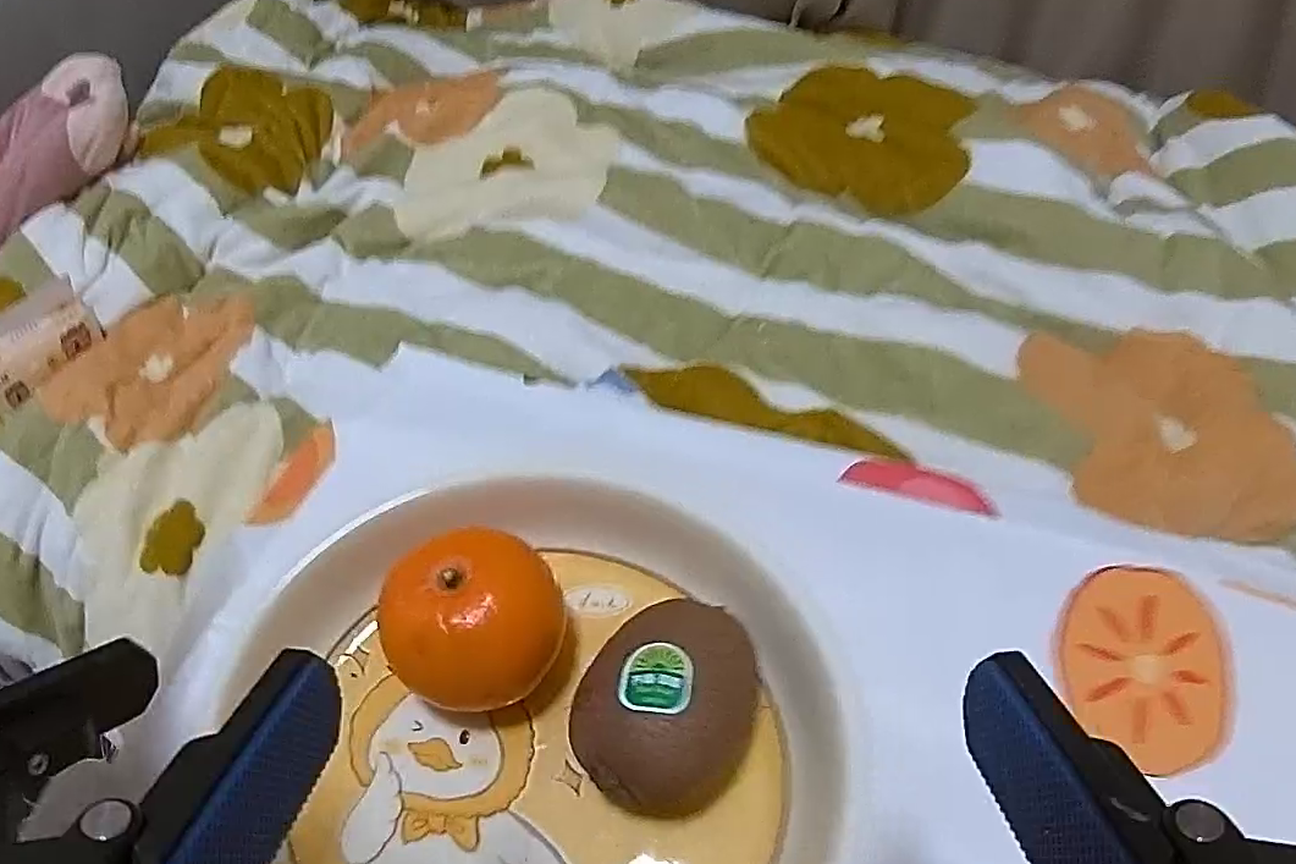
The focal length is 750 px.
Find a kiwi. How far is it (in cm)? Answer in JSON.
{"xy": [666, 705], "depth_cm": 18.5}
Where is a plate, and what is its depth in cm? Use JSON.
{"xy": [782, 670], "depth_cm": 21.4}
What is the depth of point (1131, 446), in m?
0.48
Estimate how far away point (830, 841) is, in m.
0.17
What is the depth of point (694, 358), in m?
0.61
